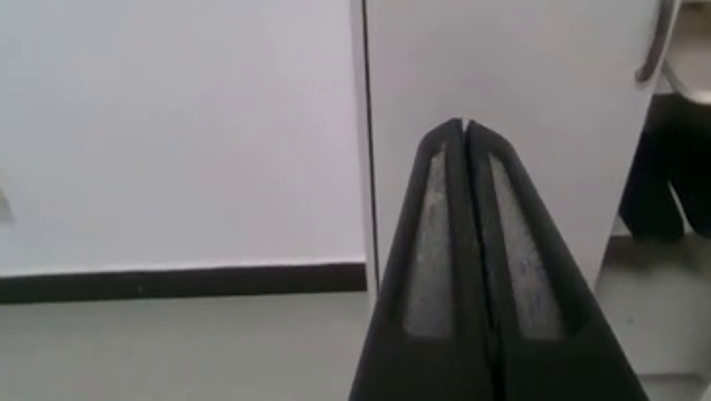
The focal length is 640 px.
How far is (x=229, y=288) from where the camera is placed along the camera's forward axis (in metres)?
0.953

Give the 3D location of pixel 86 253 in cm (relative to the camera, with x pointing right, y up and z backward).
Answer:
(-36.2, -7.0, -91.0)

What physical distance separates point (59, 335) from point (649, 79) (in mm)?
848

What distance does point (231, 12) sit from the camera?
65.5cm

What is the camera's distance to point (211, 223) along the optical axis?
0.871 metres

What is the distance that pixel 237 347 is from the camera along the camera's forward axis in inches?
35.93

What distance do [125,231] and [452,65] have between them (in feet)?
1.992

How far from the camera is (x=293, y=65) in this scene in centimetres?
69.7

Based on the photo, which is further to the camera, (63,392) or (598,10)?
(63,392)

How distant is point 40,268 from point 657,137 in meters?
0.829

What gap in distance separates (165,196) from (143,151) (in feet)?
0.246

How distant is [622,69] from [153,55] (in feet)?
1.586

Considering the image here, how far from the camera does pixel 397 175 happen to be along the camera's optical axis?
480 millimetres

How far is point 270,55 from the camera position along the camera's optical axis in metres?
0.689

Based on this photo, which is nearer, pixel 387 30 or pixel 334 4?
pixel 387 30

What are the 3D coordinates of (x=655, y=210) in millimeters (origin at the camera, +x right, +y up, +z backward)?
(309, -10, -636)

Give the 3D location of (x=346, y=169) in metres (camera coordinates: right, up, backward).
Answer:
(-0.009, 0.039, -0.796)

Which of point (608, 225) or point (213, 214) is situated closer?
point (608, 225)

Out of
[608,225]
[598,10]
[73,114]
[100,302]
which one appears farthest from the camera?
[100,302]

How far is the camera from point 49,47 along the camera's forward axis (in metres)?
0.689

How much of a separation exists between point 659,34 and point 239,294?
711mm

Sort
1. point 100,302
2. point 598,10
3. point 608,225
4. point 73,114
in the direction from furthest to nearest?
point 100,302 → point 73,114 → point 608,225 → point 598,10

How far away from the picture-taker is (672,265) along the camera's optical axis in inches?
32.19
